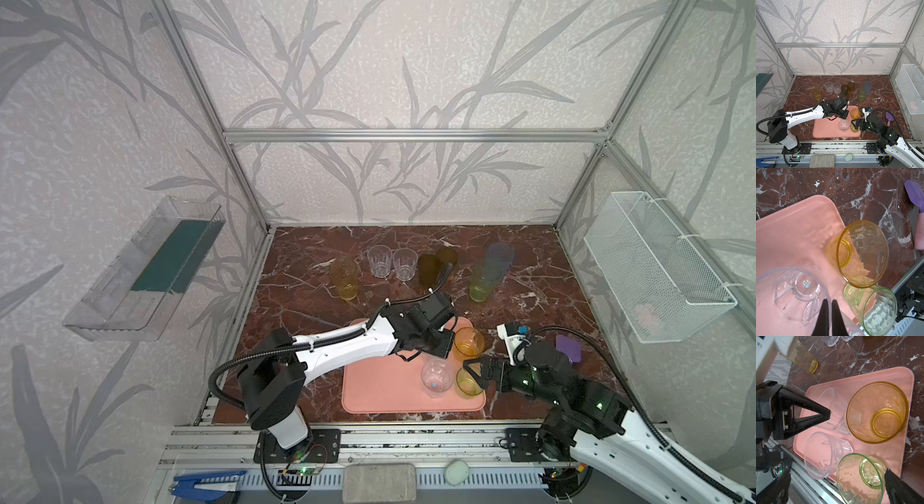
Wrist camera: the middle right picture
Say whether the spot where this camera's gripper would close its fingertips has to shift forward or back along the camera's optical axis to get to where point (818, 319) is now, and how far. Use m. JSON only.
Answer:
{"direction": "back", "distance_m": 0.026}

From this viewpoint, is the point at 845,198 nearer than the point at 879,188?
Yes

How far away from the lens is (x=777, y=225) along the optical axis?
15.9cm

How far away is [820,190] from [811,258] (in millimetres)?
134

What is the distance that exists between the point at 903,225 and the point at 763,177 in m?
0.363

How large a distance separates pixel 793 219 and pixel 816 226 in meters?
0.044

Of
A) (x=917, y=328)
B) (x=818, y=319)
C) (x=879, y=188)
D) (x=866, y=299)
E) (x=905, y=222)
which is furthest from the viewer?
(x=917, y=328)

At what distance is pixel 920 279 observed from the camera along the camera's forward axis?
13.5 centimetres

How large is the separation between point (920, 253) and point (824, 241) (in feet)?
1.098

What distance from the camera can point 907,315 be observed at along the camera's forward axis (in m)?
0.295

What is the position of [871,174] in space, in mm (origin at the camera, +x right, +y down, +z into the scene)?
(82, -187, 251)

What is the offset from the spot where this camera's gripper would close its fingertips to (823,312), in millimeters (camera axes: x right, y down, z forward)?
(-5, -6, -19)

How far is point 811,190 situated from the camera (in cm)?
18.7

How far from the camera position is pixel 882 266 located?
14.5 centimetres

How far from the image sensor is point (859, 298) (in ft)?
0.534

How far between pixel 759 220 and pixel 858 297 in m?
0.201

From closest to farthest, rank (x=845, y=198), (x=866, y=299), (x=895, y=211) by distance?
(x=866, y=299) → (x=845, y=198) → (x=895, y=211)

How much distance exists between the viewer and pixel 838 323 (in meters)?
0.065

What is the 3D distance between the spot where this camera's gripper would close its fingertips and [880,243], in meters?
0.107

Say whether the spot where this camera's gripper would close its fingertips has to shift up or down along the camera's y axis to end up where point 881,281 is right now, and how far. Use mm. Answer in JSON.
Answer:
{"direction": "down", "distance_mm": 27}

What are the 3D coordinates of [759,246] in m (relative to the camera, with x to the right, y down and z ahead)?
(-0.137, -0.009, 0.148)

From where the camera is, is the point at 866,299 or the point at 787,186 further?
the point at 787,186

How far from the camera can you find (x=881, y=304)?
19.6 cm

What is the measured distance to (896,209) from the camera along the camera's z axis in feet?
0.955

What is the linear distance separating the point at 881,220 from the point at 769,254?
0.273 metres

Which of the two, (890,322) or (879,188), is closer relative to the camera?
(890,322)

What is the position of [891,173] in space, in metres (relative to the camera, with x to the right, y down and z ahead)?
(0.144, -0.207, 0.280)
